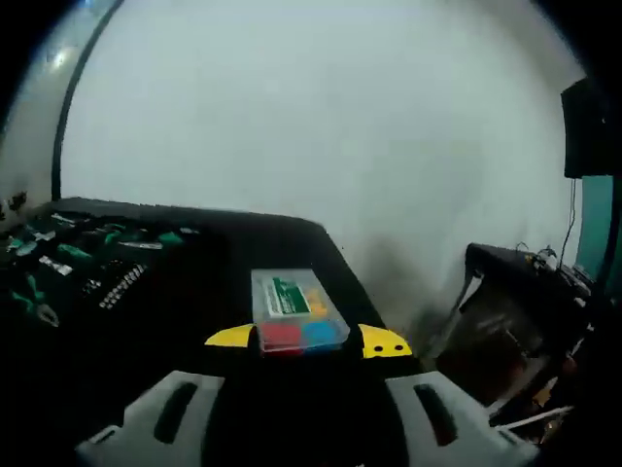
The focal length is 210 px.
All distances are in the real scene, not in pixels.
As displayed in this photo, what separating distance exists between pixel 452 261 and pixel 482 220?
239 mm

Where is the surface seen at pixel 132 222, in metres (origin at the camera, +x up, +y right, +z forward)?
(0.019, -0.319, 0.270)

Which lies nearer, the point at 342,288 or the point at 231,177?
the point at 342,288

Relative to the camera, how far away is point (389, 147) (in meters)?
0.535

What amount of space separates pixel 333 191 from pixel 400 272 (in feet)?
1.302

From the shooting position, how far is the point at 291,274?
232 millimetres

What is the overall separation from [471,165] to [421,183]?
0.903 feet

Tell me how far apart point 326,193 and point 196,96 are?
1.574 ft

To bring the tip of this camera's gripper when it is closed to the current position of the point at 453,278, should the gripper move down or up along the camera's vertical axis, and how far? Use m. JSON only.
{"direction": "down", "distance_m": 0.153}

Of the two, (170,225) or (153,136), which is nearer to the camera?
(170,225)

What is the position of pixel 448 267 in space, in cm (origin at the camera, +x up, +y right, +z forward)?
(-14.6, 59.0, 71.6)

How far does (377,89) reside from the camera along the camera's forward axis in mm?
469

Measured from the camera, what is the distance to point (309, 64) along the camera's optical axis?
43.2 centimetres

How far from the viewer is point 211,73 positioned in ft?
1.331

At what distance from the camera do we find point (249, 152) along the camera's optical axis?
0.505m

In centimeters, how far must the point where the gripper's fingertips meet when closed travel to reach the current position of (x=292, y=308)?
5.1

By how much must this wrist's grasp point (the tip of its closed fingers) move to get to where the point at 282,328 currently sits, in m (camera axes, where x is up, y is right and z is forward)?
(-0.017, -0.032, 0.016)

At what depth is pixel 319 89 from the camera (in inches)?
18.21

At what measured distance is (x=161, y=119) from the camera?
1.400ft

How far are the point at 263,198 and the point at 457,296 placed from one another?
0.980m

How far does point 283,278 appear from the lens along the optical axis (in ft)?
0.730

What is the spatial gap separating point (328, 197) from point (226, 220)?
28.7 cm

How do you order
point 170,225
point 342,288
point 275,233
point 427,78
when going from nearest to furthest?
1. point 342,288
2. point 170,225
3. point 275,233
4. point 427,78

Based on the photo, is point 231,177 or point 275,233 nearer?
point 275,233

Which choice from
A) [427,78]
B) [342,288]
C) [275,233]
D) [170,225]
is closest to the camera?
[342,288]

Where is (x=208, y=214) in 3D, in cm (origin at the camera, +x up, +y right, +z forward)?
(4.4, -24.5, 45.8)

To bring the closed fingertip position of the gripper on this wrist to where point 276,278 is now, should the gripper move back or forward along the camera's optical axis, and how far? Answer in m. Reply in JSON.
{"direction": "forward", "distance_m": 0.092}
